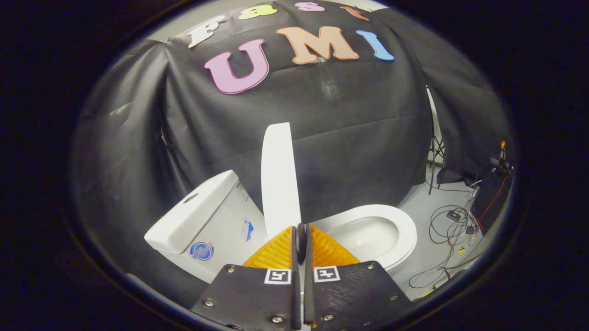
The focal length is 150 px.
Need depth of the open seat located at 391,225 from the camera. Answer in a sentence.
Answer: I'd estimate 39.4 centimetres.
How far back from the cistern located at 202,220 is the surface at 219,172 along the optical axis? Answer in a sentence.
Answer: It's 49.9 centimetres deeper.
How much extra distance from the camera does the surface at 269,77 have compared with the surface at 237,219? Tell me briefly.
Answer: Around 21.1 centimetres deeper.
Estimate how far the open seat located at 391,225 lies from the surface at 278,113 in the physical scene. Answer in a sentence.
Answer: It comes to 67.4 centimetres.
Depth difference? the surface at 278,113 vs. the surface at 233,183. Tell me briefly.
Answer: 21.7 centimetres.
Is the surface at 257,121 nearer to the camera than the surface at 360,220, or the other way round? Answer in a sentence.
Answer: That's the surface at 360,220.
